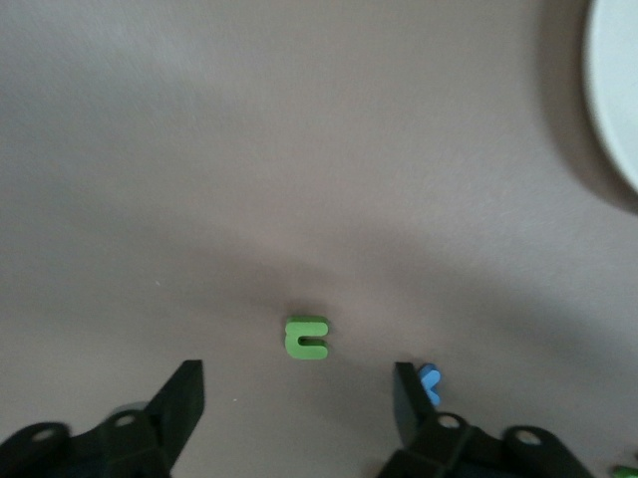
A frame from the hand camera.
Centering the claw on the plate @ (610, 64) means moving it 150 mm to the right and 147 mm up.
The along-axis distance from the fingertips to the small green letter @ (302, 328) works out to 56 mm.
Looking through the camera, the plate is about 186 mm away.
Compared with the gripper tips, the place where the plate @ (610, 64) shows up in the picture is higher.
